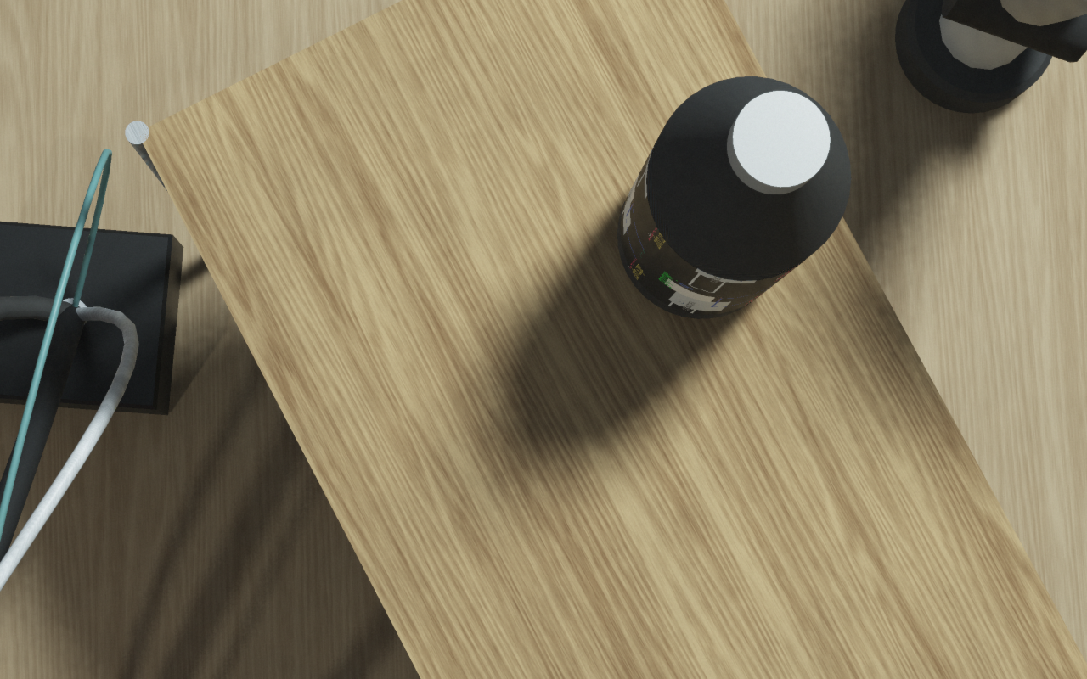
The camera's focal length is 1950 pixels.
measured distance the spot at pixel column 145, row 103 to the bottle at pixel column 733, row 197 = 557 mm
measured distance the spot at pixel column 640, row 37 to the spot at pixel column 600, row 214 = 75 mm
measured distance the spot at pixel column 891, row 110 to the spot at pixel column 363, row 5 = 307 mm
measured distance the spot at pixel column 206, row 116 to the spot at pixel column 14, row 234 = 295 mm
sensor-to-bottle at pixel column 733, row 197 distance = 624 mm
